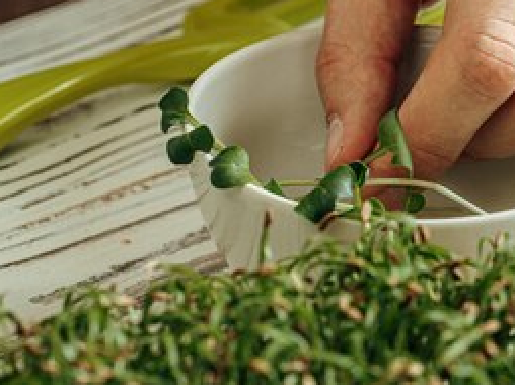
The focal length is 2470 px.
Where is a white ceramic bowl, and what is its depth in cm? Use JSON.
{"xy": [297, 150], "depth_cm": 71.2}
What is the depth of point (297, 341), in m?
0.516
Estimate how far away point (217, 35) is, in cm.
80.0
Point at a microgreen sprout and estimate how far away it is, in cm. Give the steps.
Pixel: (317, 189)
Opposite edges: (167, 140), (483, 209)
Size in the image = √((483 - 167)² + (209 - 140)²) = 323 px
True size ≈ 8.1 cm
Depth = focal length · true size / size in the image = 2470 · 8.1 / 323 = 61.9 cm
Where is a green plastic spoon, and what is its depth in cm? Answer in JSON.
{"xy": [65, 84], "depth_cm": 77.3}
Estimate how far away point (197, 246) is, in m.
0.710
